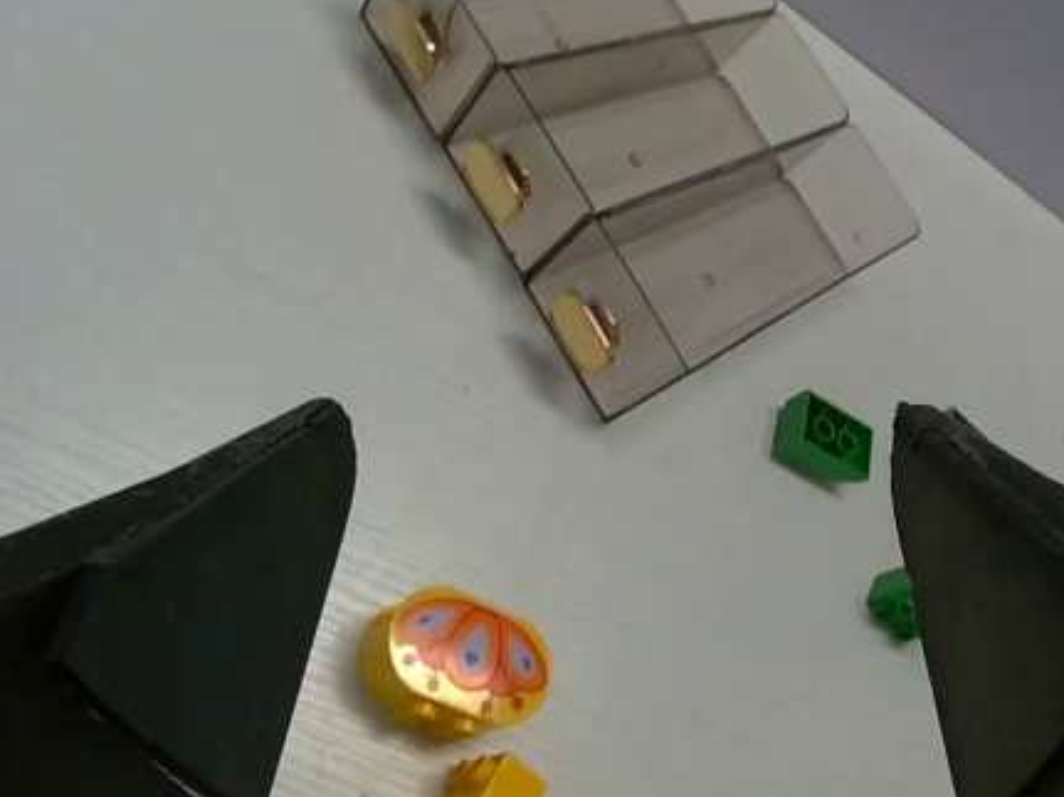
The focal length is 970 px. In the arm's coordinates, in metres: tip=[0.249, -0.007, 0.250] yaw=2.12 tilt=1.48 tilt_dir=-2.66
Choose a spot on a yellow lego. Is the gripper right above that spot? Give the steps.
Yellow lego: at (492, 793)
Going straight down, the gripper lands at: (218, 692)
Error right in the picture ≈ 0.087 m
Error up in the picture ≈ -0.028 m
Picture right, in the arm's axes = (cos(yaw), sin(yaw)) = (cos(2.12), sin(2.12)) = (-0.522, 0.853)
Picture up, in the arm's axes = (-sin(yaw), cos(yaw)) = (-0.853, -0.522)
Move = error right · picture right + error up · picture up = 0.087 · (-0.522, 0.853) + (-0.028) · (-0.853, -0.522) = (-0.022, 0.089) m
New position = tip + move = (0.249, -0.007) + (-0.022, 0.089) = (0.227, 0.082) m
Distance to move = √((-0.022)² + 0.089²) = 0.092 m
Lined up (within 0.02 m)? 0.092 ≥ 0.02, so no
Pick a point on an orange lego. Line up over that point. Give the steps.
Orange lego: at (450, 662)
Going straight down, the gripper lands at: (218, 692)
Error right in the picture ≈ 0.066 m
Error up in the picture ≈ 0.012 m
Picture right, in the arm's axes = (cos(yaw), sin(yaw)) = (cos(2.12), sin(2.12)) = (-0.522, 0.853)
Picture up, in the arm's axes = (-sin(yaw), cos(yaw)) = (-0.853, -0.522)
Move = error right · picture right + error up · picture up = 0.066 · (-0.522, 0.853) + 0.012 · (-0.853, -0.522) = (-0.045, 0.050) m
New position = tip + move = (0.249, -0.007) + (-0.045, 0.050) = (0.204, 0.043) m
Distance to move = √((-0.045)² + 0.050²) = 0.067 m
Lined up to begin with (within 0.02 m)? 0.067 ≥ 0.02, so no
